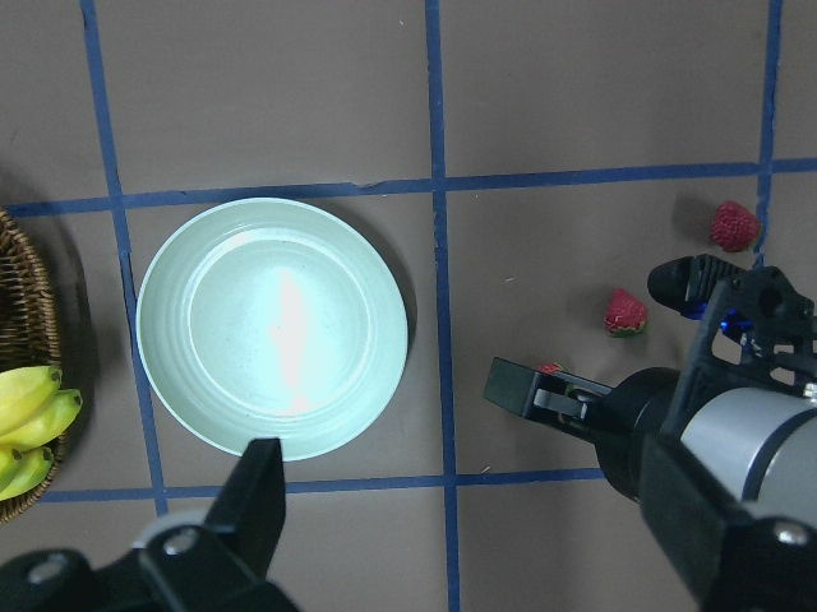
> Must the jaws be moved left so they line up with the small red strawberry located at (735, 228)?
No.
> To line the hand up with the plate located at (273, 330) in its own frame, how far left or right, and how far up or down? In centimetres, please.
left by 12.9, down by 4.3
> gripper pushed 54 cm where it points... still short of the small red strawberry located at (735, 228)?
No.
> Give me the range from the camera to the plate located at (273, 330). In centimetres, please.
45.8
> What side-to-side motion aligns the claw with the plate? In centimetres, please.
left by 12.9
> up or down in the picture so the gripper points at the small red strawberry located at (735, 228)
up
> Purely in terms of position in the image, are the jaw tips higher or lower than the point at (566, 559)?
Higher.
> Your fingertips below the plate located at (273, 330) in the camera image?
Yes.
